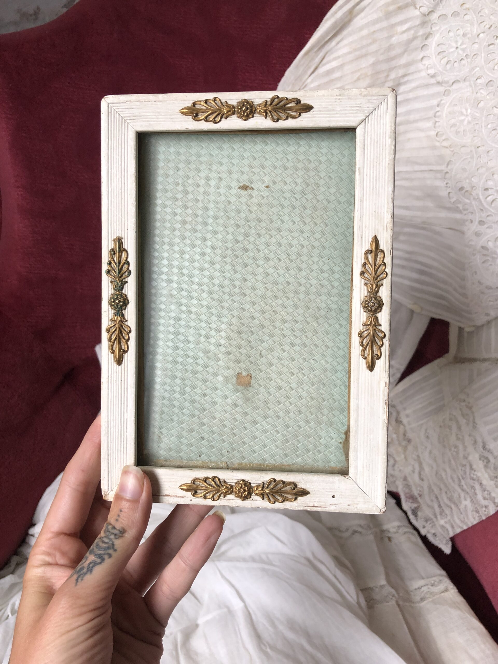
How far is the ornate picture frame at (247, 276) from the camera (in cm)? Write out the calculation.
Edge pixels: (250, 92), (250, 506)
Physical size: about 20.5 cm
Size in pixels = 506 - 92 = 414 px
Focal length: about 540 px
Distance = focal length * physical size / size in pixels = 540 * 20.5 / 414 = 26.7 cm
